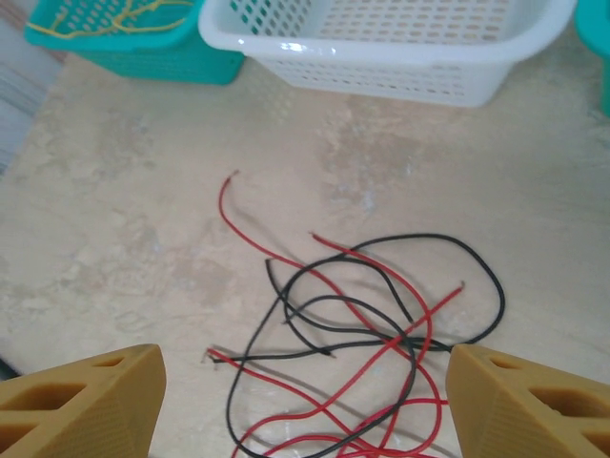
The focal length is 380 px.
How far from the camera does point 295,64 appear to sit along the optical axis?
309 millimetres

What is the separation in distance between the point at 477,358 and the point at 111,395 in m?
0.076

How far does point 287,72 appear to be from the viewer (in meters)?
0.339

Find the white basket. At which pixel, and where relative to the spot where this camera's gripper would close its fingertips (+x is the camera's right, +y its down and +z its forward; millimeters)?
[381,52], offset (48, -141, 138)

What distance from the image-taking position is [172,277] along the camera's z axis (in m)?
0.367

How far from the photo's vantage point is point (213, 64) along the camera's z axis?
38.3 cm

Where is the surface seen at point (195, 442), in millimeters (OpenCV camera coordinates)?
(-87, 176, 305)

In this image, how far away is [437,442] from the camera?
244 millimetres

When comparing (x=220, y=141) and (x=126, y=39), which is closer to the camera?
(x=126, y=39)

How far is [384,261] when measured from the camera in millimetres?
296

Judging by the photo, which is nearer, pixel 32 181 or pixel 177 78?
pixel 177 78

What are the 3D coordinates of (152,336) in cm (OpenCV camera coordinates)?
(-14.3, 10.4, 35.4)

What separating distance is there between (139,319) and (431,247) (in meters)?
0.280

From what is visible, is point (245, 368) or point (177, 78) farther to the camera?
point (177, 78)

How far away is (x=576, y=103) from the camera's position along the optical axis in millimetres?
279

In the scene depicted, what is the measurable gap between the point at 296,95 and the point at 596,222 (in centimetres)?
27.6

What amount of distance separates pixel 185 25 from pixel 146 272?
23.4 centimetres

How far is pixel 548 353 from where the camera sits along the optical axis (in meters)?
0.237
